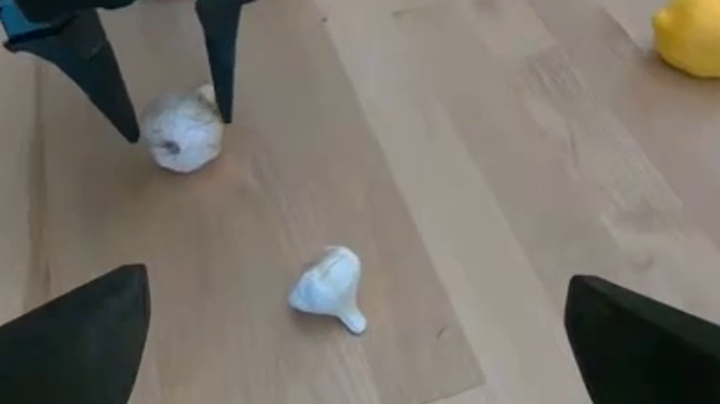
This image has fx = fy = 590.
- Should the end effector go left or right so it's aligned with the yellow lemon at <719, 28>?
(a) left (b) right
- (b)
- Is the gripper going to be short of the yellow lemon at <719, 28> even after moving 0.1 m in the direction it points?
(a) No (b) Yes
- (b)
